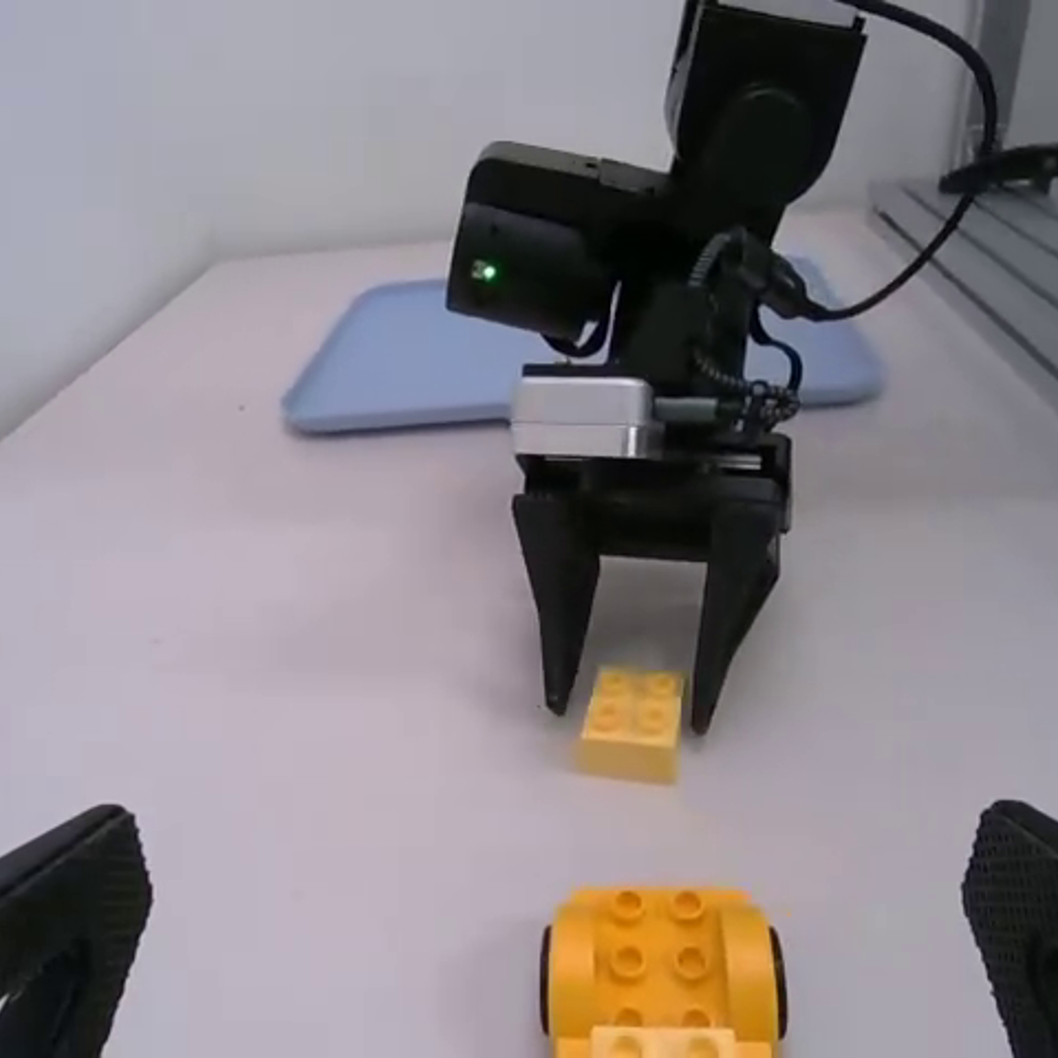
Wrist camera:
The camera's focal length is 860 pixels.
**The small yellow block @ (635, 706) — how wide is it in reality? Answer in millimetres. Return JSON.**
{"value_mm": 31}

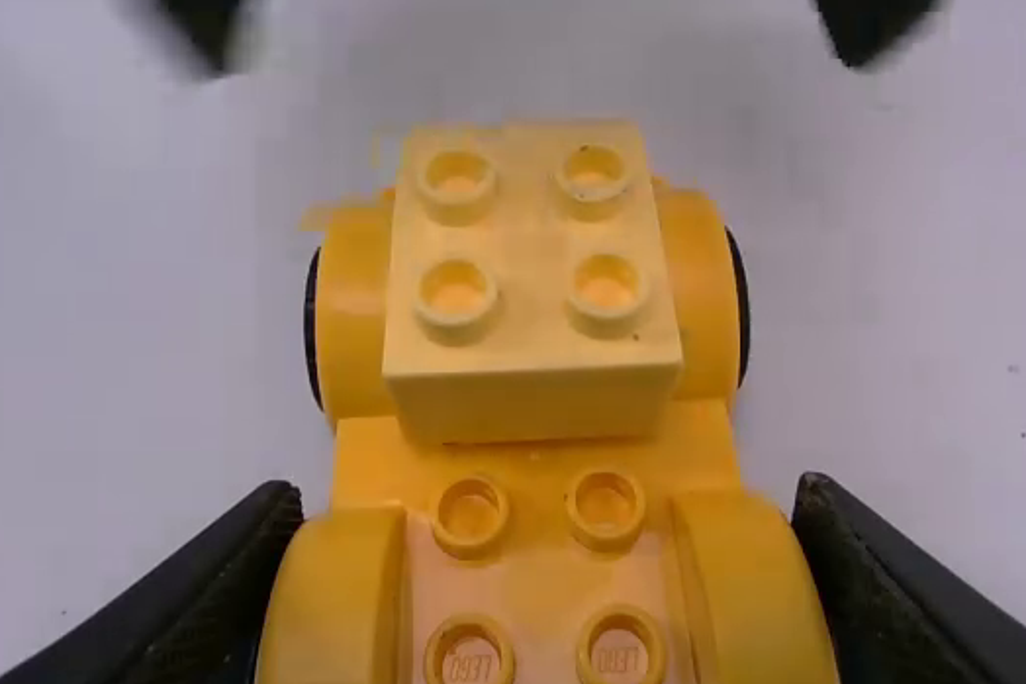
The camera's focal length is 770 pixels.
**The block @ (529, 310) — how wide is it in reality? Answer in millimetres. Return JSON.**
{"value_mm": 33}

